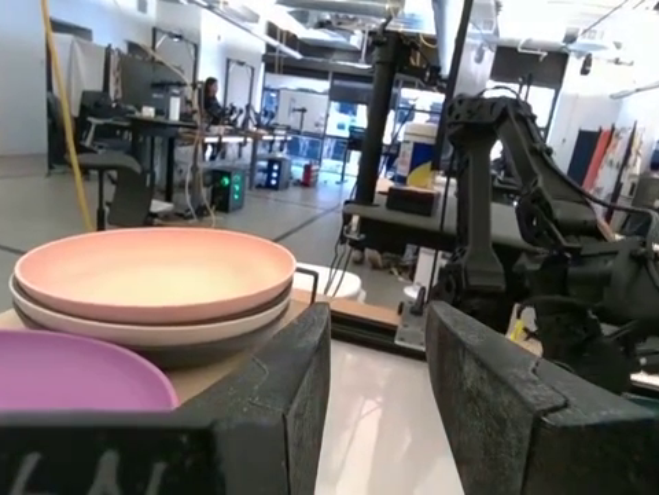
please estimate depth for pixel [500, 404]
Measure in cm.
6.7 cm
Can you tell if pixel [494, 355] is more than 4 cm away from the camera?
yes
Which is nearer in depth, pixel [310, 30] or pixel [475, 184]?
pixel [475, 184]
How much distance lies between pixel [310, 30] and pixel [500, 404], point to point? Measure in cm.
610.4 cm
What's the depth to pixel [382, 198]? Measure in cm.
108.0 cm
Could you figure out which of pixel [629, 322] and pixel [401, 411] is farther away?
pixel [401, 411]
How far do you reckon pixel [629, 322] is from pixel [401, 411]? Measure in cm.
26.6 cm
